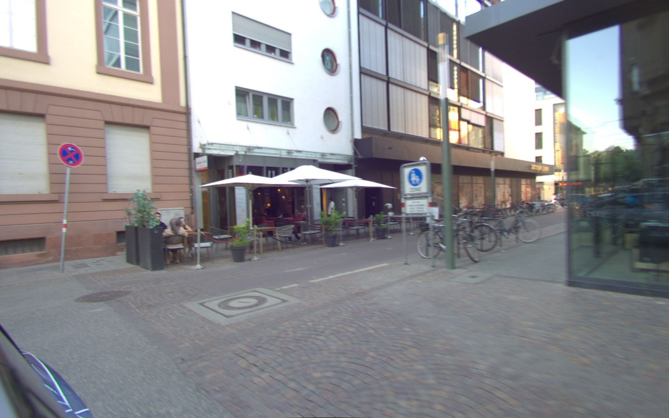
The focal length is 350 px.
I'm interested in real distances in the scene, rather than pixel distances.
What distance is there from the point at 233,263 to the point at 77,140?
19.6ft

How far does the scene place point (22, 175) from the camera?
9.55 meters

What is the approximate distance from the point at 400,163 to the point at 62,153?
54.1 feet

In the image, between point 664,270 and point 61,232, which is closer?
point 664,270

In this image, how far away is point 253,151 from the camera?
563 inches

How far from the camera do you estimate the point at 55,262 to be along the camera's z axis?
386 inches

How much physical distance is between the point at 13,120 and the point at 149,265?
5711mm

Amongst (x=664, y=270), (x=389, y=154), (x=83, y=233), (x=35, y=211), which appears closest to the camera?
(x=664, y=270)

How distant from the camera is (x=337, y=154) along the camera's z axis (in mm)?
17557

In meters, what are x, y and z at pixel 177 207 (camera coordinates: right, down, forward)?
(-5.30, -0.01, 12.12)

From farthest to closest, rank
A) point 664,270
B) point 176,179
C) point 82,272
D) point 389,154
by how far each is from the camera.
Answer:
point 389,154, point 176,179, point 82,272, point 664,270

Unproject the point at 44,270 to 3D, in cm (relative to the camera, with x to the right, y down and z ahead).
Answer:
(-735, 156, 895)

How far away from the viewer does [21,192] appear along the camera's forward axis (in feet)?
31.2

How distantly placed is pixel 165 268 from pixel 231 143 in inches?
246

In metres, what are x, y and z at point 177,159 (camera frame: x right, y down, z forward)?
(-5.33, -1.65, 12.17)

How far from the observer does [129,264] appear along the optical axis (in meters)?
9.16

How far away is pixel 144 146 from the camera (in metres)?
11.6

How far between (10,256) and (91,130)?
396cm

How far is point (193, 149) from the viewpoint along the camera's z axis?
12.6 meters

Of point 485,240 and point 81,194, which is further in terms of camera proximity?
point 81,194

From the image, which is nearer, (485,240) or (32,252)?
(485,240)

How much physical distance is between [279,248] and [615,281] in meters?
8.21

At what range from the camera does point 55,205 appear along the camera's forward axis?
984cm
